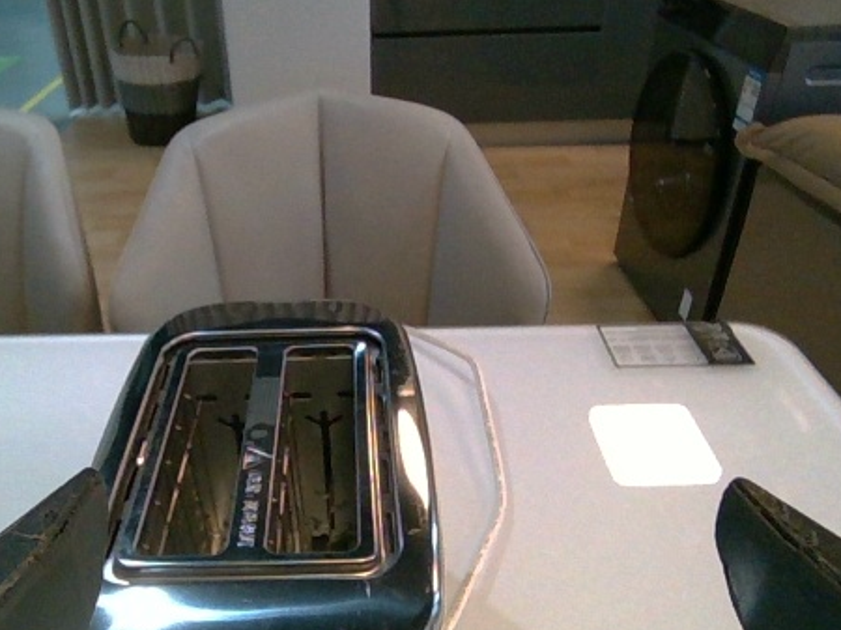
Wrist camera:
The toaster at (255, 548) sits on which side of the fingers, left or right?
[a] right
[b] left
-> [b]
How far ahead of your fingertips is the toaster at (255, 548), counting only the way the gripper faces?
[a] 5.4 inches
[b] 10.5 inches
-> [a]
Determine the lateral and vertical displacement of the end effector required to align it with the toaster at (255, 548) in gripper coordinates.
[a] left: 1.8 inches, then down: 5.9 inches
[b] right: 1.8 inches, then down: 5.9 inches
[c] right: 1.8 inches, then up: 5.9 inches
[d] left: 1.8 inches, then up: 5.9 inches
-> [a]
